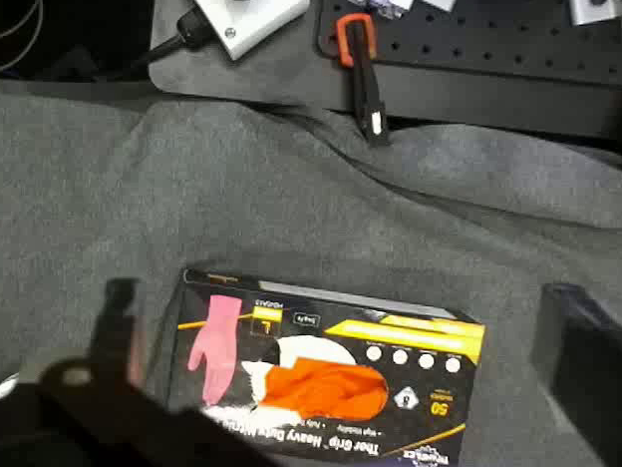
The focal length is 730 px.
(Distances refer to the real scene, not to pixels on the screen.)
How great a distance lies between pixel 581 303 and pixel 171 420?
9.4cm

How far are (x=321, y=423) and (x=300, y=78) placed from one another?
0.293 metres

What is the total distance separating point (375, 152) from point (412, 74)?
0.075 meters

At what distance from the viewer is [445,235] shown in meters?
0.651

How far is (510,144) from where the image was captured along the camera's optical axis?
2.082 ft

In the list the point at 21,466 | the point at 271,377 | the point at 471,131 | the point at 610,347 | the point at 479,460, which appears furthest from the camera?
the point at 479,460

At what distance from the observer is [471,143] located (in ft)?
2.079

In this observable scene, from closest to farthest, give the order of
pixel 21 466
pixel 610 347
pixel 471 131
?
pixel 21 466, pixel 610 347, pixel 471 131

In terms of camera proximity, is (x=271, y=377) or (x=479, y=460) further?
(x=479, y=460)

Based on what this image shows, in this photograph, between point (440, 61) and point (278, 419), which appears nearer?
point (278, 419)

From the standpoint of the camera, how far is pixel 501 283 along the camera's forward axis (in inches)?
26.09

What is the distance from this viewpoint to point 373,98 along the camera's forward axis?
2.009 ft

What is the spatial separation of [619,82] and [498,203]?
14.6cm

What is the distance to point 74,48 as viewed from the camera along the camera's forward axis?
1306mm

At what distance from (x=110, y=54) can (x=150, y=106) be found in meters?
0.736

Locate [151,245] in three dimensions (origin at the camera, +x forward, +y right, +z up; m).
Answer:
(0.638, -0.142, -0.011)

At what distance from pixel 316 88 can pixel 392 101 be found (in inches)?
2.59

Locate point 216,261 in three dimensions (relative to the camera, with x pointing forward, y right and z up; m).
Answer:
(0.643, -0.084, -0.025)

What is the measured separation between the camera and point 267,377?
591 millimetres

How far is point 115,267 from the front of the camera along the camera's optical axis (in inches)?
25.04

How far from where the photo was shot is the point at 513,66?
64.8cm

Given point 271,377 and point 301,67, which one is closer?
point 271,377

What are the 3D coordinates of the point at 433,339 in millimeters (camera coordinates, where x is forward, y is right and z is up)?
(596, 94, -84)
